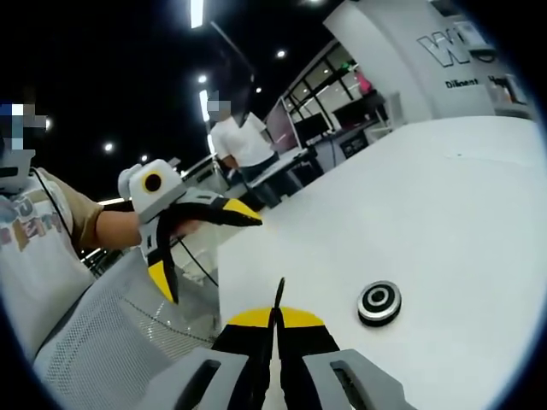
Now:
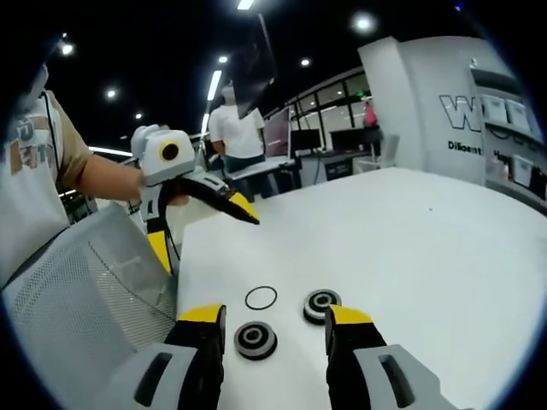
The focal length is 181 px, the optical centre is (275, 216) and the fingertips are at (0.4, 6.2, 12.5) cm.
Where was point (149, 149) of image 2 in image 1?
[132, 187]
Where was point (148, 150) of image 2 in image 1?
[132, 189]
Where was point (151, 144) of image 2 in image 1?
[133, 183]
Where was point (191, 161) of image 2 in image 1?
[180, 185]
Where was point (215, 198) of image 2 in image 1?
[213, 212]
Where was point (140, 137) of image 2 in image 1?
[123, 180]
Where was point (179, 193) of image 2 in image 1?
[181, 220]
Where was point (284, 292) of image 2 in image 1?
[329, 296]
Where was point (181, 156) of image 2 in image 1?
[166, 184]
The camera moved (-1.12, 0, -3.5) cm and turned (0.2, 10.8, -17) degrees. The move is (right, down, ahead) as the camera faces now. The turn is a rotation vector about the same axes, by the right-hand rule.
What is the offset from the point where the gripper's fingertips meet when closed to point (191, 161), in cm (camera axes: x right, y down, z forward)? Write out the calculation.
In image 1: (180, 185)
Lens distortion: too large to triangulate
Depth by eye ≈ 22.3 cm
Right of the camera ≈ -11.6 cm
Down from the camera ≈ -7.6 cm
From the fingertips = (right, down, depth) − fingertips = (-11.6, -7.6, 22.3) − (0.4, 6.2, 12.5) = (-12.0, -13.8, 9.8) cm
Would closing now pinch that exact spot? no
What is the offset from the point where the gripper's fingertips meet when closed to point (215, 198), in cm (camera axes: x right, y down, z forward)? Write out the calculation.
In image 1: (213, 212)
Lens distortion: too large to triangulate
Depth by eye ≈ 22.6 cm
Right of the camera ≈ -7.8 cm
Down from the camera ≈ -2.4 cm
From the fingertips = (right, down, depth) − fingertips = (-7.8, -2.4, 22.6) − (0.4, 6.2, 12.5) = (-8.2, -8.6, 10.1) cm
Would closing now pinch that exact spot? no
